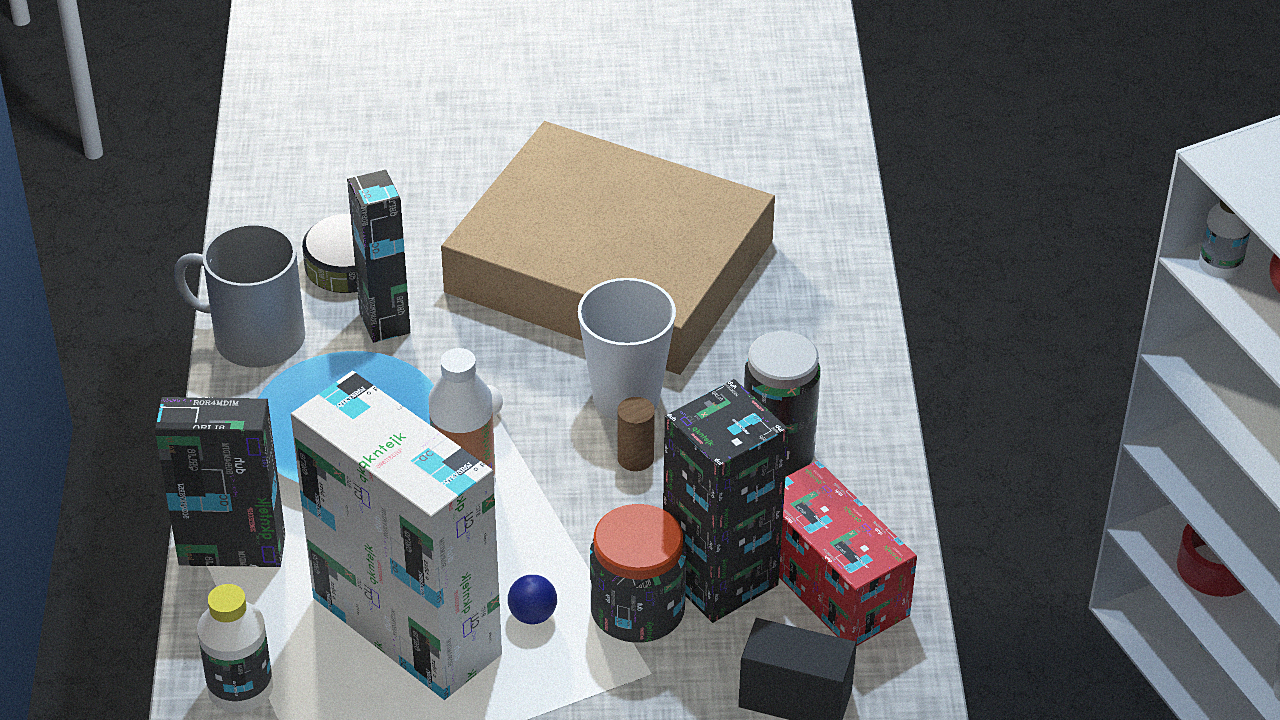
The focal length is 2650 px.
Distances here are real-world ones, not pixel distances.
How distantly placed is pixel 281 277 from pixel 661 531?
1.522 ft

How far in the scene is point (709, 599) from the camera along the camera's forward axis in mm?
2261

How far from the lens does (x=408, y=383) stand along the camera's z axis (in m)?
2.460

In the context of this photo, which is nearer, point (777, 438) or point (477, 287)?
point (777, 438)

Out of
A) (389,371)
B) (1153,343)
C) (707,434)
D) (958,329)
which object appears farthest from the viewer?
(958,329)

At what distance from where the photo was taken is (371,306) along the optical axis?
2.489 metres

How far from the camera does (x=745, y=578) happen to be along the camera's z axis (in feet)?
7.439

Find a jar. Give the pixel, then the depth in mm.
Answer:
[638, 573], 2196 mm

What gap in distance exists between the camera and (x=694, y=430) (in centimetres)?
216.8

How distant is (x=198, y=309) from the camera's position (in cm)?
251.7

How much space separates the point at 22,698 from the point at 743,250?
4.202ft

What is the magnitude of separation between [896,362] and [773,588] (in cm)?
30.9

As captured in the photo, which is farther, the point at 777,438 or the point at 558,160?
the point at 558,160

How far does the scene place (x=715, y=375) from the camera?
2494 millimetres

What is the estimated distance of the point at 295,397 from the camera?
8.050ft

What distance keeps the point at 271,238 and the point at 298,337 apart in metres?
0.097

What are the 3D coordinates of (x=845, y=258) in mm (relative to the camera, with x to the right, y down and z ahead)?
(203, -100, 2613)

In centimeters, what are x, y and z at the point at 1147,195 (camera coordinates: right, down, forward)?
(78.3, -25.4, 408.6)

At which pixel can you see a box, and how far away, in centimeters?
(843, 557), 222.7 centimeters
